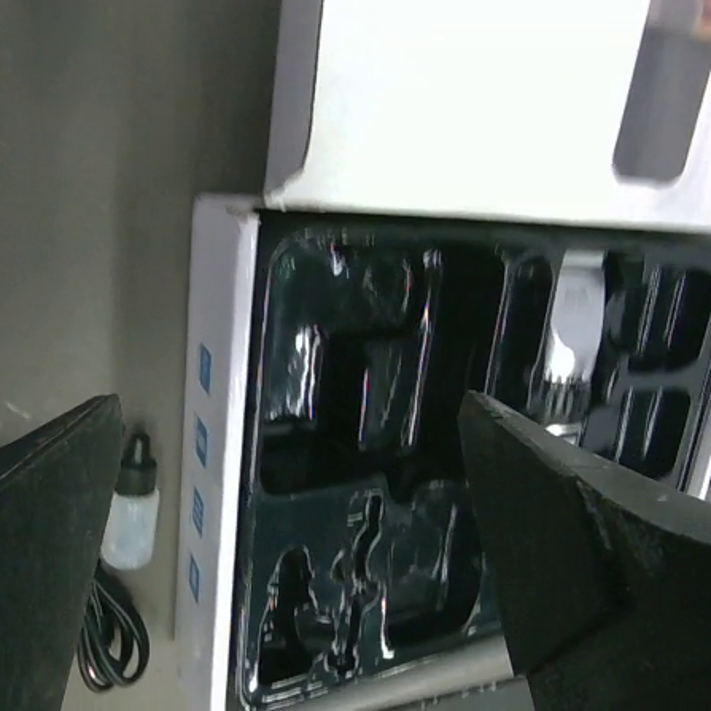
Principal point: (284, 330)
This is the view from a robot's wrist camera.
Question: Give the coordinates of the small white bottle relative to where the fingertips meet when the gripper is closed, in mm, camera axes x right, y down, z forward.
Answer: (-63, 63, 98)

